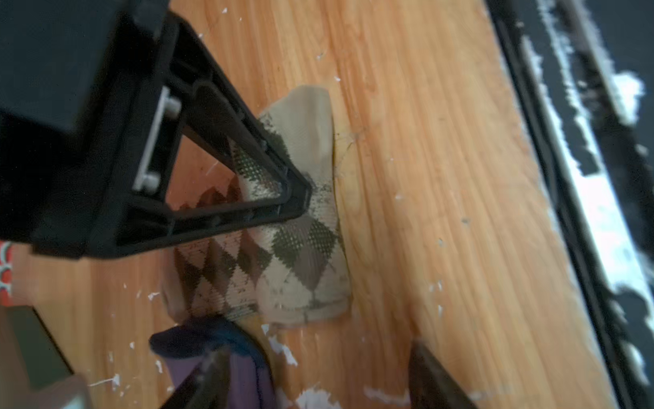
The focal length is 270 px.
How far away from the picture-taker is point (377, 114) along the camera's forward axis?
0.14m

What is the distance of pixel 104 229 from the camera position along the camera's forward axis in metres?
0.06

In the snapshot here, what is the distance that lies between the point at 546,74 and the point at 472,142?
0.03 metres

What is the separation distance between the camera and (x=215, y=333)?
15.5 cm

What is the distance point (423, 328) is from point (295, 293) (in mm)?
58

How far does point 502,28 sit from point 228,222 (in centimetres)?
13.3

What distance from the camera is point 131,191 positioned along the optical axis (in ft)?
0.21

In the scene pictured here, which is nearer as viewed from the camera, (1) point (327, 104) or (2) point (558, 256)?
(2) point (558, 256)

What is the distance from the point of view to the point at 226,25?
198mm

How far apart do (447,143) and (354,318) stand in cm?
8.9

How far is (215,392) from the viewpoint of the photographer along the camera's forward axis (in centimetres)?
8.1

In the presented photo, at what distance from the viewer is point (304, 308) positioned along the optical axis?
0.11m

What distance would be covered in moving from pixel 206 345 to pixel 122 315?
162 millimetres

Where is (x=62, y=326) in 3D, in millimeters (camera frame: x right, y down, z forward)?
(-328, 142, 315)

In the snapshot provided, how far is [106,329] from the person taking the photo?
0.26 m

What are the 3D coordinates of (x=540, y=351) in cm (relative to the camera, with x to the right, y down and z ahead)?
(7.7, 5.0, 10.2)

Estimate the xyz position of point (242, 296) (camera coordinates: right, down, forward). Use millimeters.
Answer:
(-54, 54, 167)

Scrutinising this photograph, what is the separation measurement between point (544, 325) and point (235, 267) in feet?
0.50

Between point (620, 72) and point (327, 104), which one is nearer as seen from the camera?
point (620, 72)

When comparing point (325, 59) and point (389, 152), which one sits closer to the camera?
point (389, 152)

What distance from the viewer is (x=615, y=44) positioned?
100 millimetres
